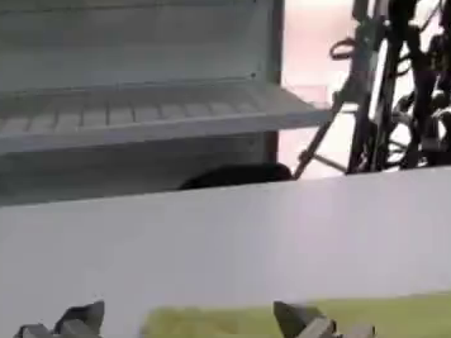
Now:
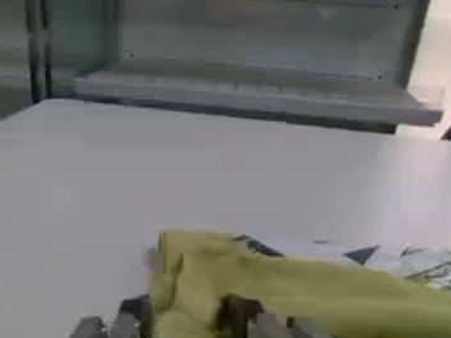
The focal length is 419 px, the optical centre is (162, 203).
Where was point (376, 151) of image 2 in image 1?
[333, 225]
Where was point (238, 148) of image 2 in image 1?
[152, 278]
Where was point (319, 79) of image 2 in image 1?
[195, 88]
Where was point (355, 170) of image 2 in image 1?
[332, 282]
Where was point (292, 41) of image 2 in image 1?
[156, 50]
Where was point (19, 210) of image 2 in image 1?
out of view
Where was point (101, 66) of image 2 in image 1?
out of view
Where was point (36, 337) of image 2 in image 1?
out of view
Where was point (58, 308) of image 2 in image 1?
out of view
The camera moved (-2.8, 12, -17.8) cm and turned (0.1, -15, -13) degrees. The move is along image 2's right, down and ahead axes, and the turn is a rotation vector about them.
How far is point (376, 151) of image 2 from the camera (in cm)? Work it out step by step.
In image 1: (333, 225)
Lens distortion: small
With the camera's turn undone = (333, 225) rotated by (-0.1, 15, 13) degrees = (467, 287)
Shift in y = 287 - 151 = 136 px
Pixels from centre = 287 - 203 = 84 px
Depth = (focal length * move down - pixels from centre * move ahead) / shift = (419 * 12 - 84 * (-17.8)) / 136 = (5028 - (-1495.2)) / 136 = 6523.2 / 136 = 48.0 cm
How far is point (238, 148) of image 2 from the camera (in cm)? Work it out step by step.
In image 1: (152, 278)
Lens distortion: small
With the camera's turn undone = (152, 278) rotated by (-0.1, 15, 13) degrees = (245, 289)
Shift in y = 289 - 148 = 141 px
Pixels from centre = 289 - 203 = 86 px
Depth = (focal length * move down - pixels from centre * move ahead) / shift = (419 * 12 - 86 * (-17.8)) / 141 = (5028 - (-1530.8)) / 141 = 6558.8 / 141 = 46.5 cm
